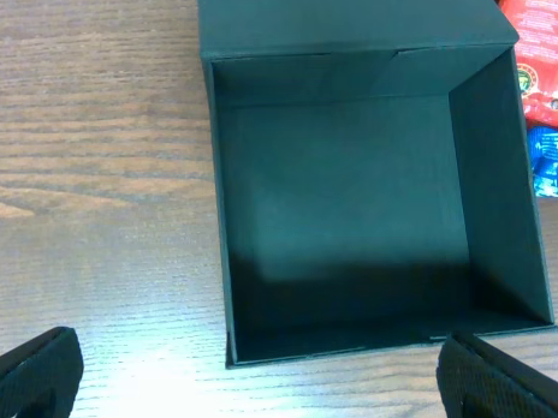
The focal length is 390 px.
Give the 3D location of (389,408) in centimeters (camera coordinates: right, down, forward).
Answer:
(8.5, 15.5, 30.5)

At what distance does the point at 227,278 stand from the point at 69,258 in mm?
144

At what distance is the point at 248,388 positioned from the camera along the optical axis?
0.962 ft

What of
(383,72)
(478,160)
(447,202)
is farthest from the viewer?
(447,202)

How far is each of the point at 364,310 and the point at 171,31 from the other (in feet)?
0.883

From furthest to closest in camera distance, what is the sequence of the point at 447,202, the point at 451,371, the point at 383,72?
the point at 447,202, the point at 383,72, the point at 451,371

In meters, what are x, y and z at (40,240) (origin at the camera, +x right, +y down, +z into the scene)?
(-0.180, 0.024, 0.283)

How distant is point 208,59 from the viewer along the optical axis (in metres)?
0.228

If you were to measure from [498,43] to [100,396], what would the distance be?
0.362 m

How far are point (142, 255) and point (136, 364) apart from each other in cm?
8.2

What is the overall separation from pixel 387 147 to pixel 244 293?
0.533ft

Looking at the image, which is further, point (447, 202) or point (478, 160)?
point (447, 202)

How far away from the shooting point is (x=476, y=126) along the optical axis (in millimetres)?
294

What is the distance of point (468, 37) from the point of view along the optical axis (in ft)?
0.803

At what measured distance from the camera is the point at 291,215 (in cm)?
30.6

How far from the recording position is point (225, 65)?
23.6 cm

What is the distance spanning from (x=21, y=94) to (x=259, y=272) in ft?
0.758

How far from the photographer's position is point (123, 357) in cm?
28.4

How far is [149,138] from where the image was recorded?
30.0cm

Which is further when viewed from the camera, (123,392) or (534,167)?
(534,167)

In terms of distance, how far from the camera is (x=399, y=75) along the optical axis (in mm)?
281

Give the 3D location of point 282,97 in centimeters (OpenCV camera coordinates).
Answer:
(0.2, -8.4, 29.5)

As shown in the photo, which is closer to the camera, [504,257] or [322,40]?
[322,40]
